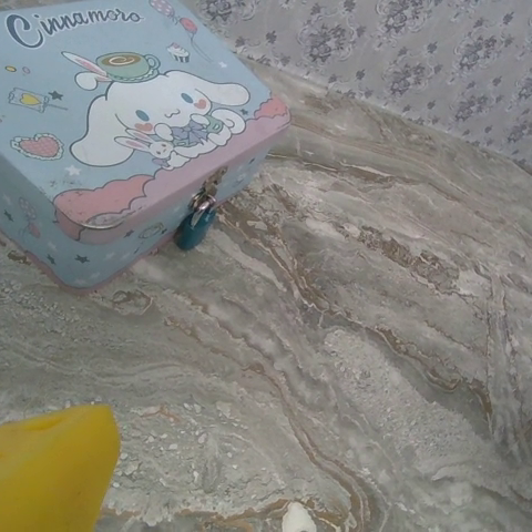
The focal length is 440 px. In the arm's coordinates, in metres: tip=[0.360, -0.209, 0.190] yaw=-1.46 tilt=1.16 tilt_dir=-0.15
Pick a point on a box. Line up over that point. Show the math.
Box: at (101, 111)
Spot straight below the gripper: (151, 518)
Error right in the image ≈ -0.086 m
Error up in the image ≈ 0.170 m
Image right, in the arm's axes = (cos(yaw), sin(yaw)) = (cos(-1.46), sin(-1.46)) = (0.111, -0.994)
Image up, in the arm's axes = (-sin(yaw), cos(yaw)) = (0.994, 0.111)
Move = error right * image right + error up * image up = -0.086 * (0.111, -0.994) + 0.170 * (0.994, 0.111) = (0.159, 0.104) m
Goal = tip + move = (0.360, -0.209) + (0.159, 0.104) = (0.519, -0.105) m
Length of the move = sqrt(0.159^2 + 0.104^2) = 0.190 m
Lined up before the move (within 0.02 m)? 0.190 >= 0.02, so no
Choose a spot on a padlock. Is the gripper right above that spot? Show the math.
Padlock: at (196, 227)
Spot straight below the gripper: (151, 518)
Error right in the image ≈ -0.017 m, after correcting for the viewing angle (in raw pixels, the point is right of the landing spot)
Error up in the image ≈ 0.160 m
Image right, in the arm's axes = (cos(yaw), sin(yaw)) = (cos(-1.46), sin(-1.46)) = (0.111, -0.994)
Image up, in the arm's axes = (-sin(yaw), cos(yaw)) = (0.994, 0.111)
Move = error right * image right + error up * image up = -0.017 * (0.111, -0.994) + 0.160 * (0.994, 0.111) = (0.157, 0.035) m
Goal = tip + move = (0.360, -0.209) + (0.157, 0.035) = (0.517, -0.174) m
Length of the move = sqrt(0.157^2 + 0.035^2) = 0.161 m
Lined up (within 0.02 m)? 0.161 >= 0.02, so no
